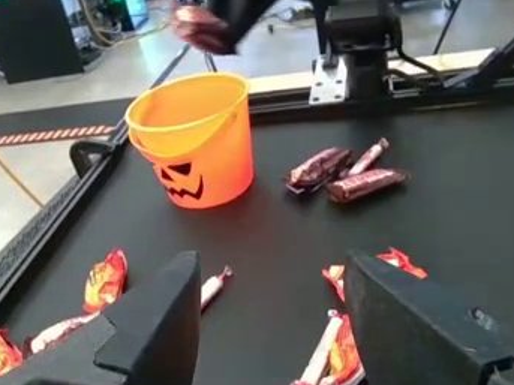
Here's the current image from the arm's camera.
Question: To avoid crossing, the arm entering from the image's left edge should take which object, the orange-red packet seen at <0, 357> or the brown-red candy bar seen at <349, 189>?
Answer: The orange-red packet

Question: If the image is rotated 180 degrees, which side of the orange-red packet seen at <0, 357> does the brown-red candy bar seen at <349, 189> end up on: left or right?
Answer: Left

